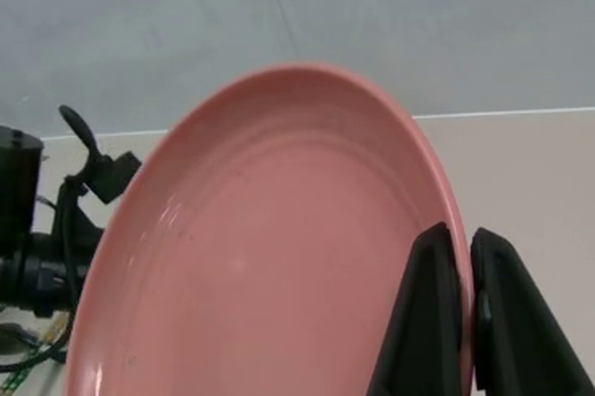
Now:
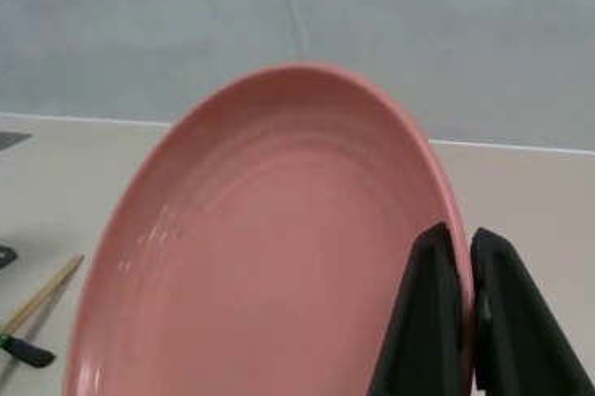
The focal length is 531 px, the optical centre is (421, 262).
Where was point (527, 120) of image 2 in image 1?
[524, 86]
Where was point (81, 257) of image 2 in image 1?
hidden
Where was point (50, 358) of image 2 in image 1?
hidden
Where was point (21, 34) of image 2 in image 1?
[29, 60]
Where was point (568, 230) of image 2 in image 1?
[572, 189]
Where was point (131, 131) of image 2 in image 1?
[143, 142]
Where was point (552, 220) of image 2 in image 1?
[556, 181]
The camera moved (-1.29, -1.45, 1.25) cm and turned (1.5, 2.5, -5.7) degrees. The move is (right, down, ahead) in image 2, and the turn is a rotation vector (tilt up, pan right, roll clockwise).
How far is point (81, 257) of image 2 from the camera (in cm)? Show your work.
In image 1: hidden, so can't triangulate
Depth ~ 64.4 cm
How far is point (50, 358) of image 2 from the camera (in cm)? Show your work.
In image 1: hidden, so can't triangulate
Depth ~ 50.6 cm
